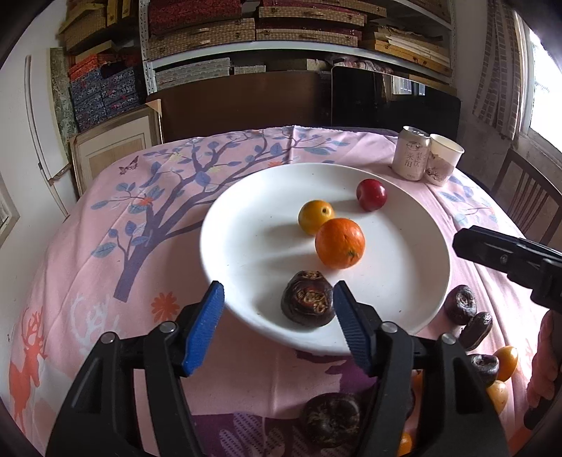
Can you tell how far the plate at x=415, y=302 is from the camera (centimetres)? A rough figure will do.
~15 centimetres.
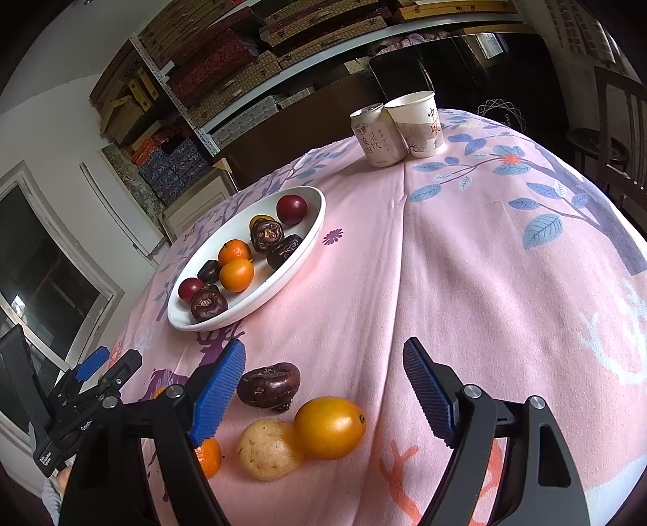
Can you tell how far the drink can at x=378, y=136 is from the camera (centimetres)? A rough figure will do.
~30 centimetres.
